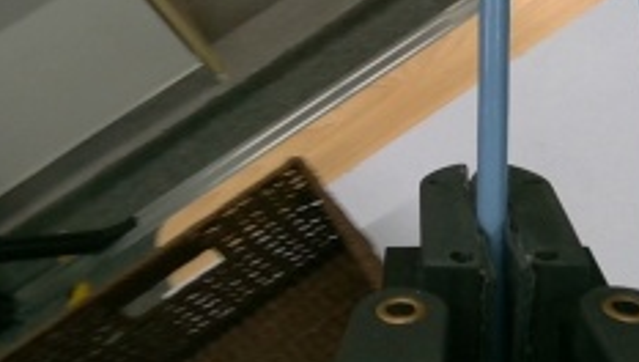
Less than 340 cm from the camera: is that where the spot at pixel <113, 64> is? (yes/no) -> yes
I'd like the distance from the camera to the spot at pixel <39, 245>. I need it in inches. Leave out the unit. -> 53.9
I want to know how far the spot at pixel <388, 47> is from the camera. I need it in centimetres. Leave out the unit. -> 144.9
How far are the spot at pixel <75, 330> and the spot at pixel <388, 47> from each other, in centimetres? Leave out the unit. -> 114.2
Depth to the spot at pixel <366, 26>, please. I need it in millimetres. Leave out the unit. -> 1525
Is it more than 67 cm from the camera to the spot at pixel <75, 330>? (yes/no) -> no
